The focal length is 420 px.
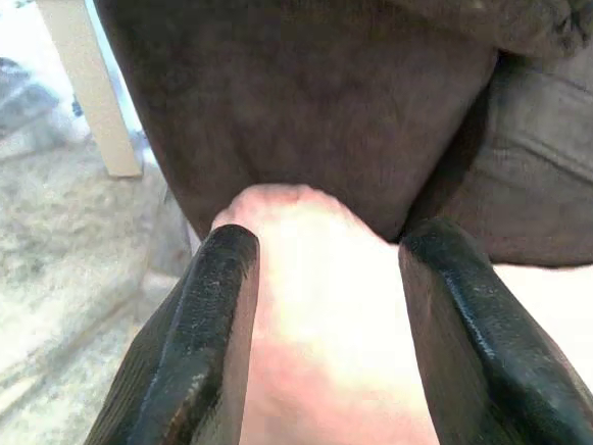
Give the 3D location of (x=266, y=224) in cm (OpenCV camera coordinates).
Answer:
(-2.0, 0.1, 27.4)

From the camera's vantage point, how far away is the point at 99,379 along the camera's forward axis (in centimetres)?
49.9

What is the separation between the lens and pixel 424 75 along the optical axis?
220 mm

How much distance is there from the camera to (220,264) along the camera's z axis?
2.90 inches

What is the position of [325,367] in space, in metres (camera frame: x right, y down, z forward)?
(0.019, 0.096, 0.273)

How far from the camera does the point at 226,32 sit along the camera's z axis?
20.3 centimetres

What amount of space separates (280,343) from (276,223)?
80 millimetres

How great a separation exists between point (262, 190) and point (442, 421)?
0.730ft

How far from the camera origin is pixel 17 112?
73.1 centimetres

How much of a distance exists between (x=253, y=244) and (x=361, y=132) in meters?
0.179

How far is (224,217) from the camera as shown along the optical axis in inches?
11.40

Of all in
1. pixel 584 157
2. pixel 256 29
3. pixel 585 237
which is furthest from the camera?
pixel 585 237

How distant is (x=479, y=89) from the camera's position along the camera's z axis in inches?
9.40

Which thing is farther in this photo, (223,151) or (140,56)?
(223,151)

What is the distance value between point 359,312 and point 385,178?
9.5 centimetres

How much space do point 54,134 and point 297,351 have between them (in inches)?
25.61

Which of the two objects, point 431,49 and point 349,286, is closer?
point 431,49

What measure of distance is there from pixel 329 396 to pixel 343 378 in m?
0.019

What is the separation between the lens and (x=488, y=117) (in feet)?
0.797

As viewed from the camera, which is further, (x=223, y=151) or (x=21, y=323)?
(x=21, y=323)

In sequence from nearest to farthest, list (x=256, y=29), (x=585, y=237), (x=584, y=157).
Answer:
(x=256, y=29) → (x=584, y=157) → (x=585, y=237)

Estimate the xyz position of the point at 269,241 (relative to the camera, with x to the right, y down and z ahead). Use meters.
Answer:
(-0.018, 0.012, 0.271)

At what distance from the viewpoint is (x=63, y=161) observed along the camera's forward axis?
67.6 centimetres
